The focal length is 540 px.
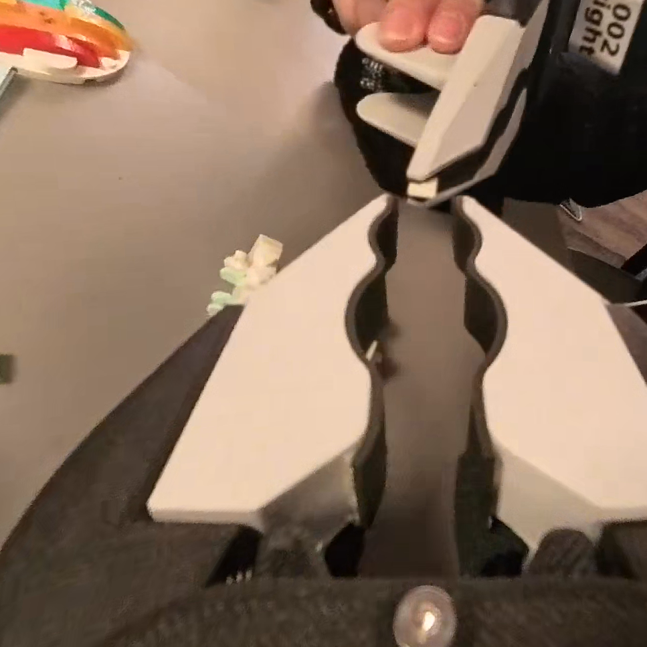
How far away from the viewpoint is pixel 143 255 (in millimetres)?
186

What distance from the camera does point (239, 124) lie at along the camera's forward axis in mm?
248

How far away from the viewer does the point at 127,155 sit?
20.8 centimetres

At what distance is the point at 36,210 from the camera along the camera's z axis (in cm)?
18.0

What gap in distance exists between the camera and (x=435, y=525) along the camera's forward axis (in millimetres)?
176
